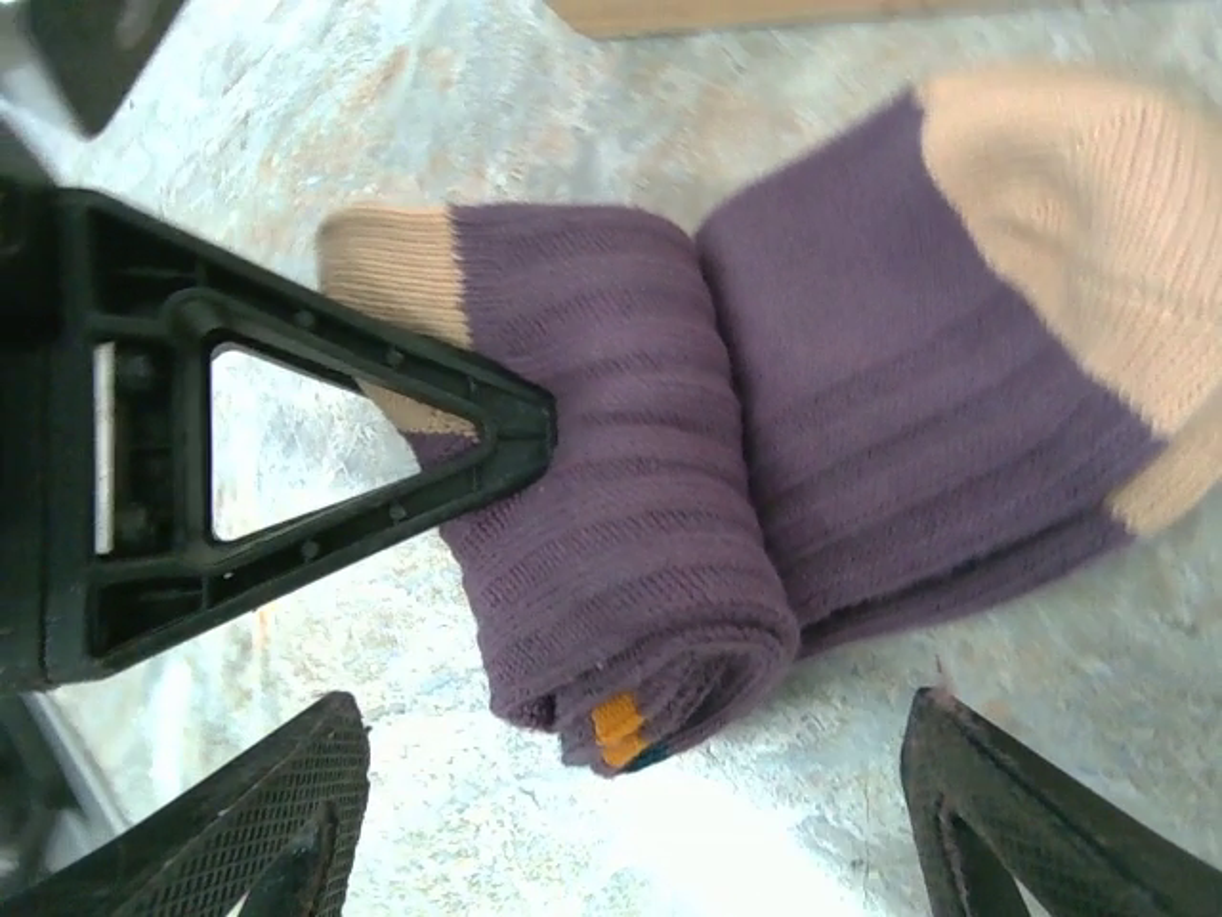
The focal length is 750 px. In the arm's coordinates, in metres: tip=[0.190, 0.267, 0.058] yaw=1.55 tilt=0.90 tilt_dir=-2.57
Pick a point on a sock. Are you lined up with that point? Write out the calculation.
Sock: pixel (634, 619)
Where the gripper would land if it went straight down: (752, 716)
Error right in the image ≈ -0.008 m
Error up in the image ≈ 0.015 m
Image right, in the arm's axes = (cos(yaw), sin(yaw)) = (cos(1.55), sin(1.55)) = (0.021, 1.000)
Image up, in the arm's axes = (-sin(yaw), cos(yaw)) = (-1.000, 0.021)
Move = error right × image right + error up × image up = -0.008 × (0.021, 1.000) + 0.015 × (-1.000, 0.021) = (-0.015, -0.008) m
Target = tip + move = (0.190, 0.267) + (-0.015, -0.008) = (0.175, 0.259) m
Distance to move = √((-0.015)² + (-0.008)²) = 0.017 m
Lined up (within 0.02 m)? 0.017 < 0.02, so yes
